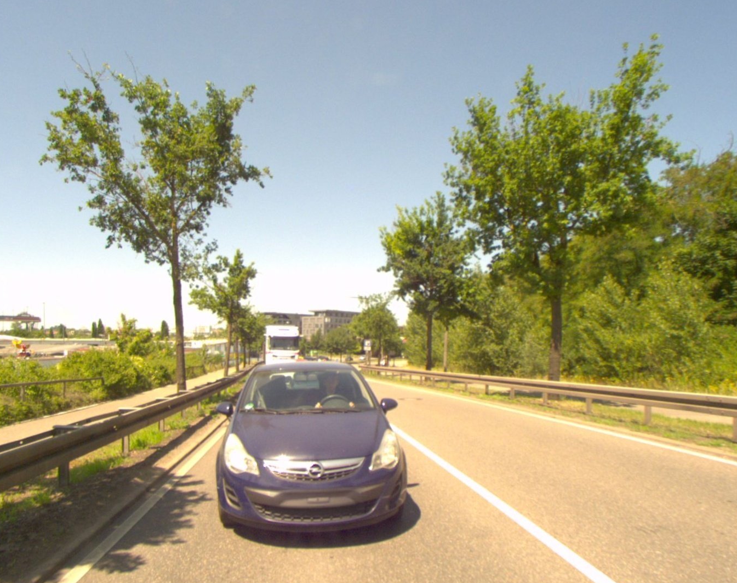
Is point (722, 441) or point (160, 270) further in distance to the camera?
point (160, 270)

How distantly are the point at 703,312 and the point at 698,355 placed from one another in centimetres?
439

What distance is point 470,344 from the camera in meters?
34.5

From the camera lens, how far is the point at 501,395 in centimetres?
1899

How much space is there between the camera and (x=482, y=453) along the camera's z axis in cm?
813

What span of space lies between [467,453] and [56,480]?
20.1ft

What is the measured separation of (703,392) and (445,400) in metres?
7.47

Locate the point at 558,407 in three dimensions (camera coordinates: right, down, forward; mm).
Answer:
(5277, 3314, 14419)

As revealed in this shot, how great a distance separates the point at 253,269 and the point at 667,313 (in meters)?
18.1

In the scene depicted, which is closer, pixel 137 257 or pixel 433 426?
pixel 433 426

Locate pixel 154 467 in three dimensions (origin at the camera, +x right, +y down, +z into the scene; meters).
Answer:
(-3.02, 2.45, 6.46)

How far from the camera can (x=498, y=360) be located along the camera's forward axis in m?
31.3

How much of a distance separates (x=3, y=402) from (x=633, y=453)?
12297mm

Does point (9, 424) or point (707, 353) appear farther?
point (707, 353)

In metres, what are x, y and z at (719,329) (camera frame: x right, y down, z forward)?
(14.56, 1.76, 22.74)

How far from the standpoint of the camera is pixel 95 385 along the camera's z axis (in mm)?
15362

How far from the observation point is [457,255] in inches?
1032

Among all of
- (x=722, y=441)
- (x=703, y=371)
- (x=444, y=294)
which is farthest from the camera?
(x=444, y=294)

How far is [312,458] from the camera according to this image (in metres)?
3.95

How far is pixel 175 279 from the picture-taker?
13.6 metres

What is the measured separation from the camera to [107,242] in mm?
13678

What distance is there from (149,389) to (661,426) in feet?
59.0

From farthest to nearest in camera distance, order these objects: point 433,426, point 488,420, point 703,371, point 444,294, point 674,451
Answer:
point 444,294 → point 703,371 → point 488,420 → point 433,426 → point 674,451
